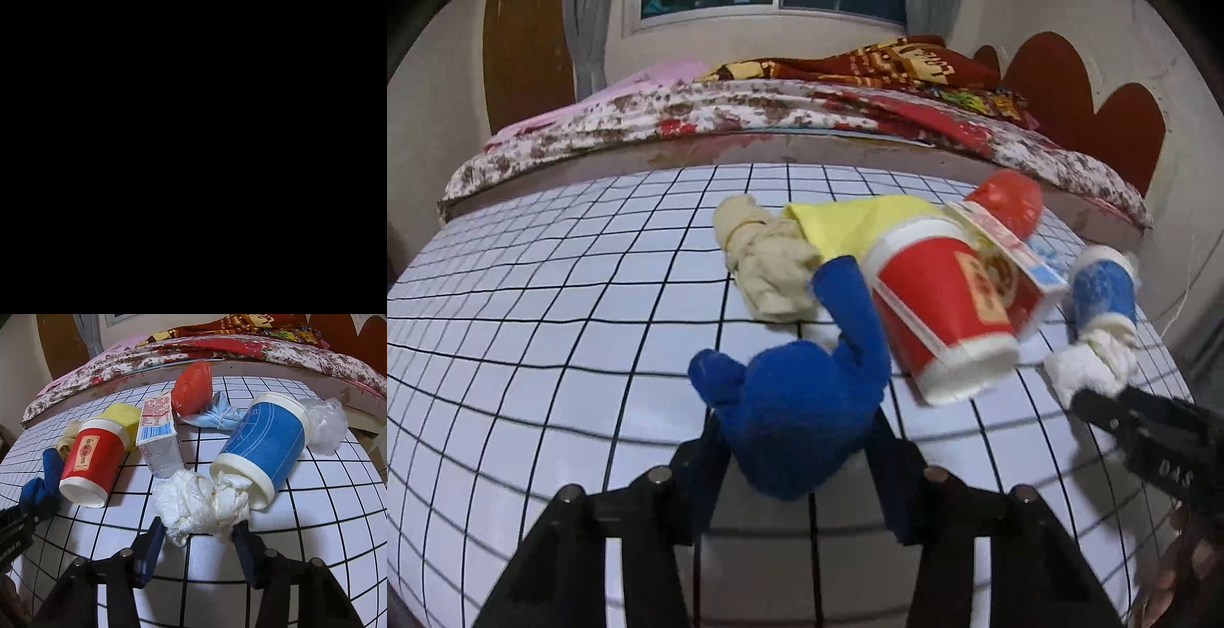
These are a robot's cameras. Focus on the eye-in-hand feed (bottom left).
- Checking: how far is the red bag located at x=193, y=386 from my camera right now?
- About 6.5 in
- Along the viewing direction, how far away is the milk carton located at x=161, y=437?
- About 5.2 in
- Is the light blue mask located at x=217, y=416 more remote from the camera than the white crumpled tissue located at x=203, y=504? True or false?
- True
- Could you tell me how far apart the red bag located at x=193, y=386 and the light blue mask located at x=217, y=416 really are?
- About 1.8 in
